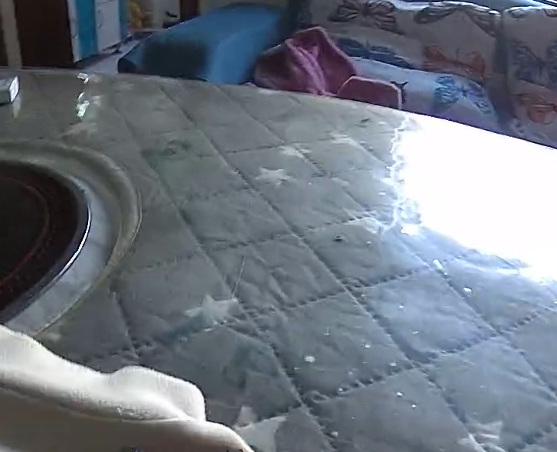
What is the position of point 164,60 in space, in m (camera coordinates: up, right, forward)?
(0.381, -0.243, 1.237)

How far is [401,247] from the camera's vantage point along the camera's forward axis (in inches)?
11.96

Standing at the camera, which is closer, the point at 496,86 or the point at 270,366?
the point at 270,366

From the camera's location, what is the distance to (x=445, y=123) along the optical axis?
1.598 ft

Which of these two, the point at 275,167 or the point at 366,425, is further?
the point at 275,167

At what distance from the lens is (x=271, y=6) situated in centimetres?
179.7

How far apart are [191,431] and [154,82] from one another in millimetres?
464

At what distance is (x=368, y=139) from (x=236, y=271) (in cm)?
20.5

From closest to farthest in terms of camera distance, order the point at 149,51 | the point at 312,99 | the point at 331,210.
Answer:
1. the point at 331,210
2. the point at 312,99
3. the point at 149,51

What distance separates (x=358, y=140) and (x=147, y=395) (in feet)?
1.05

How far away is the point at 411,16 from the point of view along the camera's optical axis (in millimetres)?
1586

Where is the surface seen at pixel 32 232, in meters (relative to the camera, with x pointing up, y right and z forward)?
(-0.001, -0.136, 0.299)

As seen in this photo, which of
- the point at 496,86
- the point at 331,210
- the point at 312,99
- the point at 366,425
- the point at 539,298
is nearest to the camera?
the point at 366,425

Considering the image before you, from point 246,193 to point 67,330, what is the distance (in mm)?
150

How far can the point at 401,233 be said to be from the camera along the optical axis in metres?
0.32

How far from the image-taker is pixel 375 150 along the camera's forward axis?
0.42m

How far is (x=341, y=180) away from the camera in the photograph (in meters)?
0.37

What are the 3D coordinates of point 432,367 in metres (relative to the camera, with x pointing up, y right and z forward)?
(-0.055, 0.064, 0.224)

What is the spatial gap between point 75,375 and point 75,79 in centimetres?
46.7

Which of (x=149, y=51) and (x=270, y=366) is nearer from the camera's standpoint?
(x=270, y=366)

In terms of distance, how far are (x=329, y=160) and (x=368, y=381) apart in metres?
0.21

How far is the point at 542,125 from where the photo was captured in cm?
149.5

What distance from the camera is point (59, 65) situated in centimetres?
248.7
